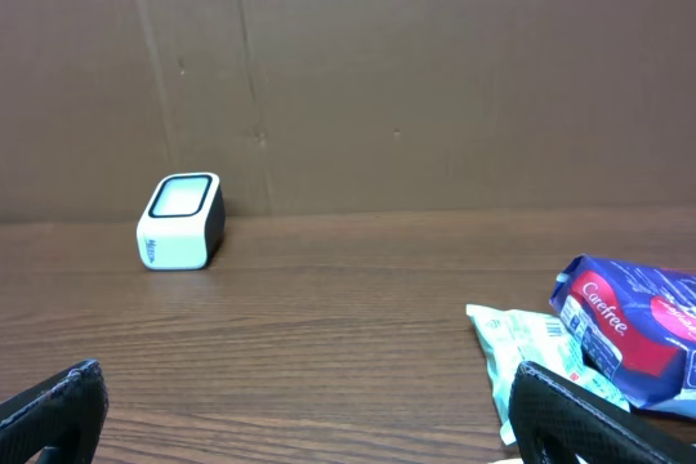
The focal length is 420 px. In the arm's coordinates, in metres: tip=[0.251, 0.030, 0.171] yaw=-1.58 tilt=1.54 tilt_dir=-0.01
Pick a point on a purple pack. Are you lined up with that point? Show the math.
Purple pack: at (639, 311)
Spot straight below the gripper: below the image
Offset right in the image ≈ 0.202 m
Offset up in the image ≈ 0.144 m
Image right, in the arm's axes = (cos(yaw), sin(yaw)) = (cos(-1.58), sin(-1.58)) = (-0.009, -1.000)
Image up, in the arm's axes = (-sin(yaw), cos(yaw)) = (1.000, -0.009)
Move = offset right × image right + offset up × image up = 0.202 × (-0.009, -1.000) + 0.144 × (1.000, -0.009) = (0.142, -0.203) m
Goal = tip + move = (0.251, 0.030) + (0.142, -0.203) = (0.393, -0.173) m
Length of the move = √(0.142² + (-0.203)²) = 0.248 m
Lined up (within 0.02 m)? 0.248 ≥ 0.02, so no
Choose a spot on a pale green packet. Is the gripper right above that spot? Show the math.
Pale green packet: at (522, 335)
Spot straight below the gripper: below the image
Offset right in the image ≈ 0.153 m
Offset up in the image ≈ 0.184 m
Image right, in the arm's axes = (cos(yaw), sin(yaw)) = (cos(-1.58), sin(-1.58)) = (-0.009, -1.000)
Image up, in the arm's axes = (-sin(yaw), cos(yaw)) = (1.000, -0.009)
Move = offset right × image right + offset up × image up = 0.153 × (-0.009, -1.000) + 0.184 × (1.000, -0.009) = (0.183, -0.155) m
Goal = tip + move = (0.251, 0.030) + (0.183, -0.155) = (0.434, -0.125) m
Length of the move = √(0.183² + (-0.155)²) = 0.240 m
Lined up (within 0.02 m)? 0.240 ≥ 0.02, so no
